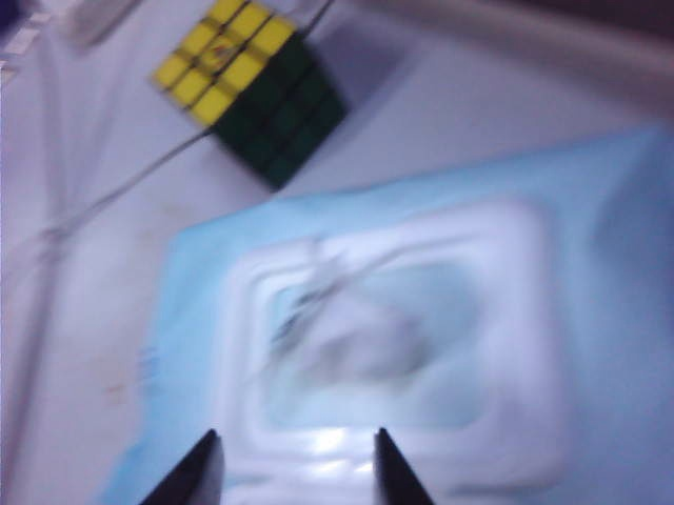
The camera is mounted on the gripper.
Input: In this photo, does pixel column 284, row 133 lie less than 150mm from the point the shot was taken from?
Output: No
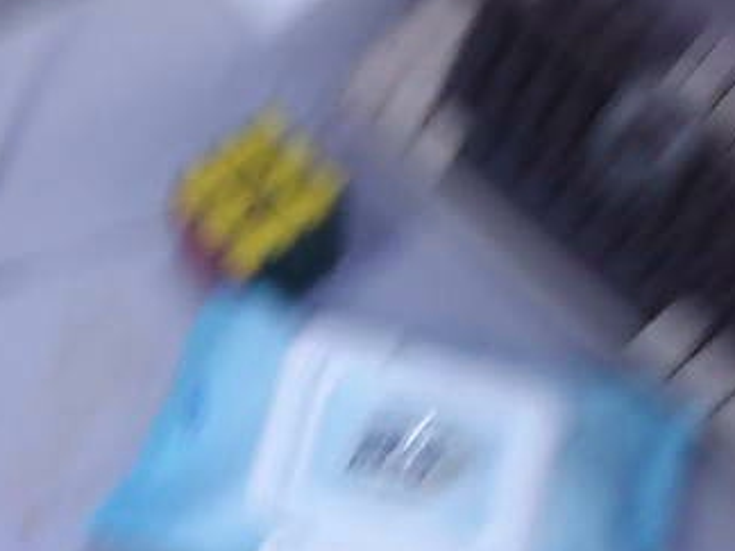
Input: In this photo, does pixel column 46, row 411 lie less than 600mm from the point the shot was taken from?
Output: Yes
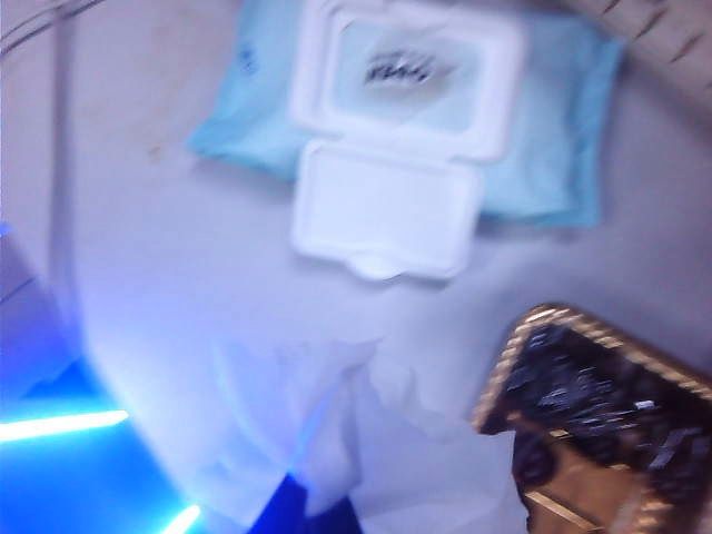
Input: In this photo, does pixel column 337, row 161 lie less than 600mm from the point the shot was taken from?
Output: Yes
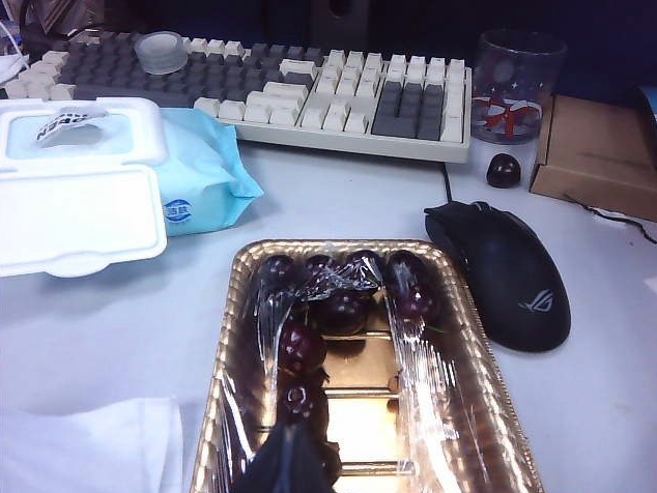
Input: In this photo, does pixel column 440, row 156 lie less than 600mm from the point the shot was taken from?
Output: Yes
